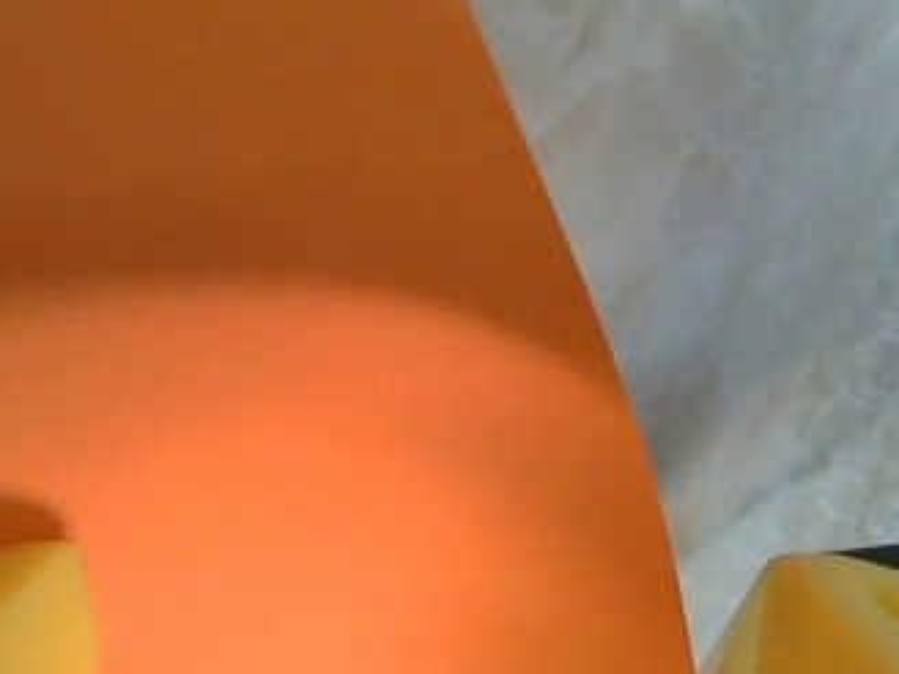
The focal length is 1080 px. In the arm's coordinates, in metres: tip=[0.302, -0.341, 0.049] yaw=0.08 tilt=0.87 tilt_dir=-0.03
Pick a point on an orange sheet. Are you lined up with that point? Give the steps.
Orange sheet: pixel (50, 168)
Going straight down, the gripper lands at: (275, 490)
Error right in the picture ≈ -0.013 m
Error up in the picture ≈ 0.039 m
Picture right, in the arm's axes = (cos(yaw), sin(yaw)) = (cos(0.08), sin(0.08)) = (0.997, 0.080)
Picture up, in the arm's axes = (-sin(yaw), cos(yaw)) = (-0.080, 0.997)
Move = error right · picture right + error up · picture up = -0.013 · (0.997, 0.080) + 0.039 · (-0.080, 0.997) = (-0.016, 0.038) m
Goal = tip + move = (0.302, -0.341) + (-0.016, 0.038) = (0.286, -0.303) m
Distance to move = √((-0.016)² + 0.038²) = 0.041 m
Lined up (within 0.02 m)? 0.041 ≥ 0.02, so no
